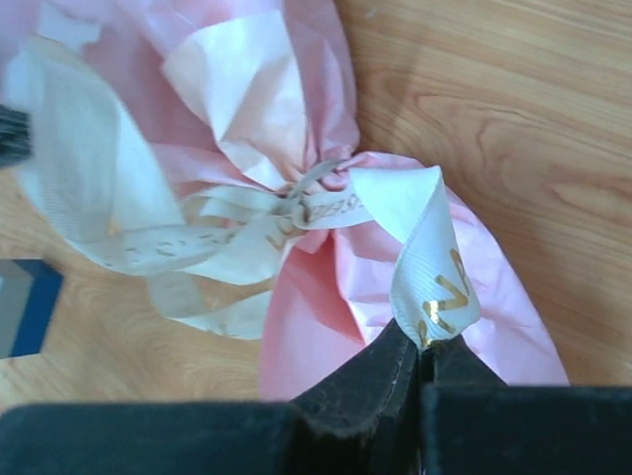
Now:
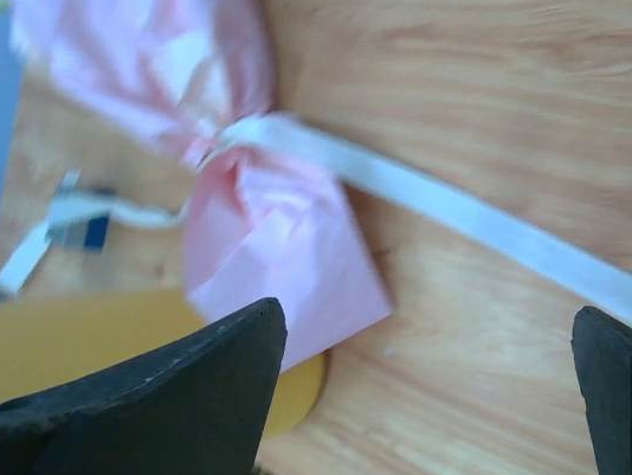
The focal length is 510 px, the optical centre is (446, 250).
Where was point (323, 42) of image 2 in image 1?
[434, 150]
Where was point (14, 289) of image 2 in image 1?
out of view
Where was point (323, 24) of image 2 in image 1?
[437, 121]
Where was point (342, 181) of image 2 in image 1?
hidden
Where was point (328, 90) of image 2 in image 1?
hidden
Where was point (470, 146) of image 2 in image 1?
out of view
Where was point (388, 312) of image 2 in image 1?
out of view
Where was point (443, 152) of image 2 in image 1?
out of view
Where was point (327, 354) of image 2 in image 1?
out of view
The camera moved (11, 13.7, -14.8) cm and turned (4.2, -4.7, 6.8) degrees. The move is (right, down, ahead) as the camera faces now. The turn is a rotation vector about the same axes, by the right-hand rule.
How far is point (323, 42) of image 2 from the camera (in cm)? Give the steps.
Same point in image 1: (434, 150)
Lens distortion: small
Without the rotation = (434, 150) rotated by (-4.2, 4.7, -6.8) degrees = (466, 188)
Parallax in y = 188 - 42 = 146 px
Pixels from centre = 188 - 250 = -62 px
Depth = (focal length * move down - pixels from centre * move ahead) / parallax = (510 * 13.7 - (-62) * (-14.8)) / 146 = (6987 - 917.6) / 146 = 6069.4 / 146 = 41.6 cm
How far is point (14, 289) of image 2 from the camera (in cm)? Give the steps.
Same point in image 1: out of view, so can't triangulate
Depth ≈ 61.9 cm
